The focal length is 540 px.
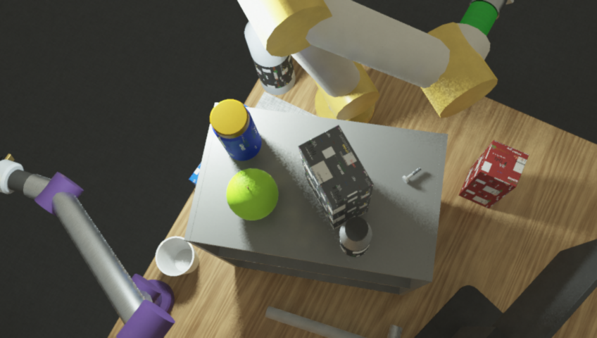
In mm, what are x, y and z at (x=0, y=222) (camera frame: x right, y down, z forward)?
(-1268, 226, 2314)

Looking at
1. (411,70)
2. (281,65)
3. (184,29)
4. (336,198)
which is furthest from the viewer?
(184,29)

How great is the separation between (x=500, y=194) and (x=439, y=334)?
325 millimetres

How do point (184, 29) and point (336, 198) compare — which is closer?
point (336, 198)

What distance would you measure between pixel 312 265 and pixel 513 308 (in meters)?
0.395

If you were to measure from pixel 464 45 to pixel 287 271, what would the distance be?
62.3 cm

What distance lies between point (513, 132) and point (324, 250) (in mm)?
684

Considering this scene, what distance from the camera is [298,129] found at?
2.914 feet

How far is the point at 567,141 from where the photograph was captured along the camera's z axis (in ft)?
4.160

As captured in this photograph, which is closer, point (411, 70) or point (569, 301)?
point (569, 301)

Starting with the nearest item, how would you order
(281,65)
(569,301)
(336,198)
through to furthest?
(336,198) < (569,301) < (281,65)

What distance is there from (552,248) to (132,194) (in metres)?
1.678

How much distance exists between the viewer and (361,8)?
2.722 feet

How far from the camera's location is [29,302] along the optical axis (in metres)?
2.210

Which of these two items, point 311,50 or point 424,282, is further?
point 311,50

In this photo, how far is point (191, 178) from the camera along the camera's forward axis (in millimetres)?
1241

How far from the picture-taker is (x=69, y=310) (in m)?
2.188

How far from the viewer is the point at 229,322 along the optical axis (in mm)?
1215

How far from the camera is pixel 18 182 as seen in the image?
46.57 inches

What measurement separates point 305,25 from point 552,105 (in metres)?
1.811

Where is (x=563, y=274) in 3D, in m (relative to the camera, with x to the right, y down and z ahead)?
(0.458, 0.182, 0.939)

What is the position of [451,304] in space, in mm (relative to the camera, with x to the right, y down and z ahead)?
(332, 294, 1180)

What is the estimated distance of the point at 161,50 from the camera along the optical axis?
2.479 m
